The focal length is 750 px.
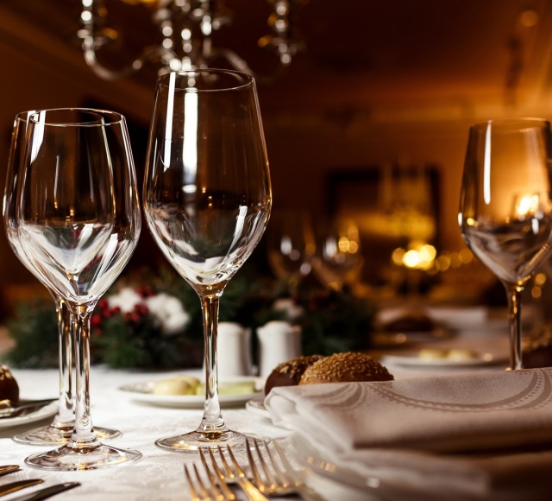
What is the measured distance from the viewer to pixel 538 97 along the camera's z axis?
9.34m

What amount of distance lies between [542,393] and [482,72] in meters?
8.26

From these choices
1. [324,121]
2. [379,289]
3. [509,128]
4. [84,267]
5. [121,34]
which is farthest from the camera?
[324,121]

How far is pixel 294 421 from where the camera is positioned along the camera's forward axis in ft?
1.86

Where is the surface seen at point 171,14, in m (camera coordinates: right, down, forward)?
(-0.30, -0.68, 2.17)

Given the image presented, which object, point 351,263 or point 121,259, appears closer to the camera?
point 121,259

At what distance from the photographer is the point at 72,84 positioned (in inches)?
268

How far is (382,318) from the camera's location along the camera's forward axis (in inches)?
80.3

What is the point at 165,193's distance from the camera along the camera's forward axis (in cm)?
67

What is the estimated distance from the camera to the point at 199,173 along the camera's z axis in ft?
2.18

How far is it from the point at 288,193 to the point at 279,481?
10.2m

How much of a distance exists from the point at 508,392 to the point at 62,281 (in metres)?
0.39

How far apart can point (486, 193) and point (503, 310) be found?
1.58 m

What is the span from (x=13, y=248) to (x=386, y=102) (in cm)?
938

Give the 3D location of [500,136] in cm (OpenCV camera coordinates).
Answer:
(26, -13, 88)

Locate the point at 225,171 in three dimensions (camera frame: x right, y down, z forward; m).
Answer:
(-0.04, -0.07, 0.67)

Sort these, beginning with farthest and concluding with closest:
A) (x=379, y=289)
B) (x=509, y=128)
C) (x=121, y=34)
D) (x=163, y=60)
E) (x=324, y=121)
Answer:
(x=324, y=121) → (x=121, y=34) → (x=379, y=289) → (x=163, y=60) → (x=509, y=128)

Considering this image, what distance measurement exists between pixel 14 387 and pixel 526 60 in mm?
7817

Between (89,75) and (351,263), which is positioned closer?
(351,263)

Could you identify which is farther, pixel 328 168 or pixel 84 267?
pixel 328 168

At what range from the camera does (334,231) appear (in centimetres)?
207

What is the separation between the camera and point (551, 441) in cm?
55

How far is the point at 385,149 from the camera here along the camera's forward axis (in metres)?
10.5
